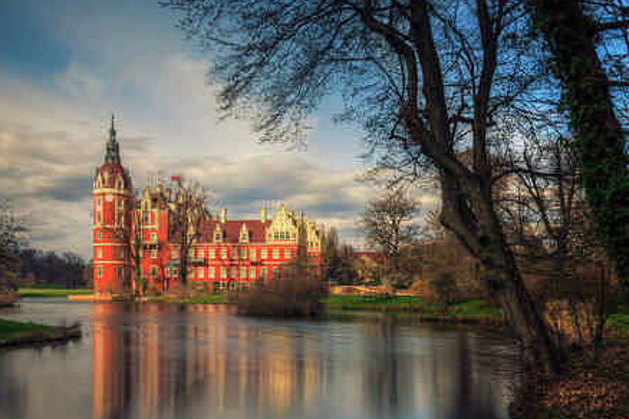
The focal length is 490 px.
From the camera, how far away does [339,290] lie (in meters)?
50.5

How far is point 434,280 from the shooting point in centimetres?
3193

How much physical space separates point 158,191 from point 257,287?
32.7 m

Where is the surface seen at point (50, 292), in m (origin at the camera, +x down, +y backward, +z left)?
(12.98, -74.48, 41.37)

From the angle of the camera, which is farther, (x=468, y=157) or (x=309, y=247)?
(x=309, y=247)

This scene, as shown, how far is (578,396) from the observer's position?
6991mm

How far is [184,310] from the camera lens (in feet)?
122

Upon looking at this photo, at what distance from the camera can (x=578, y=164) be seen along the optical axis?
6.57 m

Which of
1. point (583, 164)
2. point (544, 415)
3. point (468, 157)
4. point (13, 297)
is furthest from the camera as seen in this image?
point (13, 297)

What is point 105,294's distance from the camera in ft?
185

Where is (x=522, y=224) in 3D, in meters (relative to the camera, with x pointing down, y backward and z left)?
(0.36, -11.66, -4.82)

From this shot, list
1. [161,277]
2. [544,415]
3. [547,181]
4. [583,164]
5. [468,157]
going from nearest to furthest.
[583,164] → [544,415] → [547,181] → [468,157] → [161,277]

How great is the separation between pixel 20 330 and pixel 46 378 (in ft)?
27.1

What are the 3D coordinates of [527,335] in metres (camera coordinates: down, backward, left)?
(2.03, -8.00, -3.42)

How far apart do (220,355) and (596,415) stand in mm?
12522

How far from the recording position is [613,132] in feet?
19.9

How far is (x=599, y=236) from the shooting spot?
7.03 m

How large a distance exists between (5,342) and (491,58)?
1798 centimetres

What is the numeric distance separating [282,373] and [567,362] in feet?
25.4

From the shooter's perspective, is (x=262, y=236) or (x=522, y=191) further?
(x=262, y=236)

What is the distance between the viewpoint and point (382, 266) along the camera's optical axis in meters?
44.9

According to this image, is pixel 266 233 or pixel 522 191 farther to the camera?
pixel 266 233

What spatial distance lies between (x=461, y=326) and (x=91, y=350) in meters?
19.1
